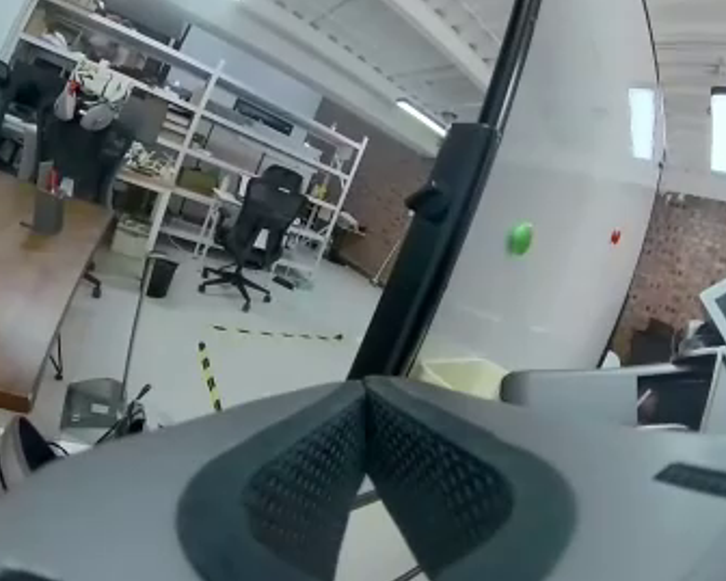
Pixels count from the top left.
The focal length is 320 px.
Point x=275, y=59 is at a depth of 384.7 cm.
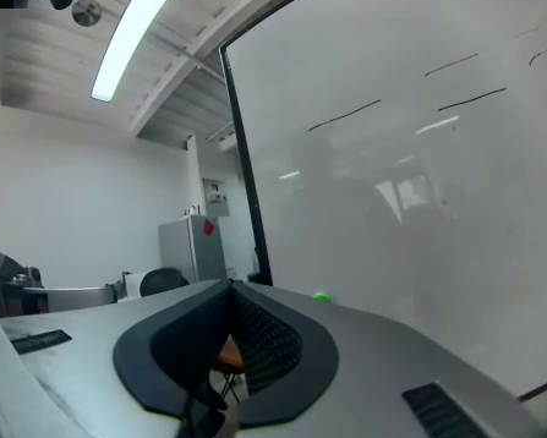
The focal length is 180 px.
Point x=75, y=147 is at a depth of 143.2 cm.
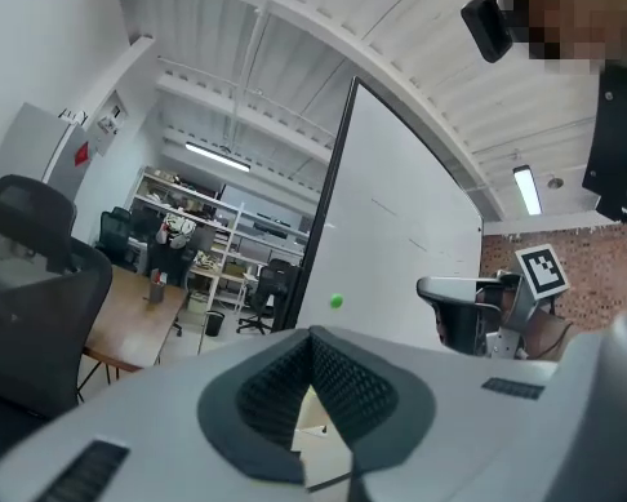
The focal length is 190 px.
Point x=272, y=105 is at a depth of 233.8 cm.
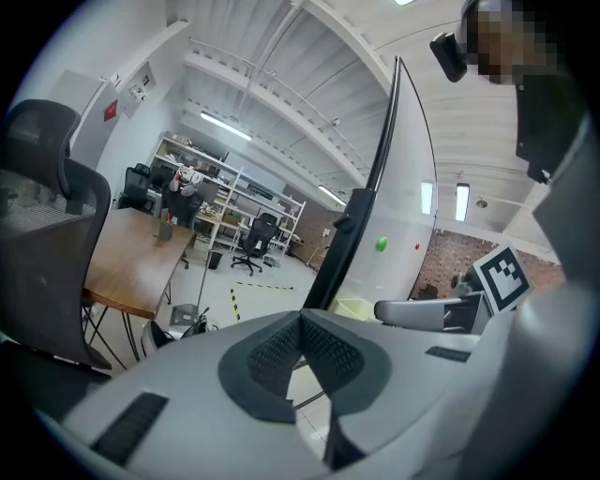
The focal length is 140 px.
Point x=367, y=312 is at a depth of 31.2 cm.
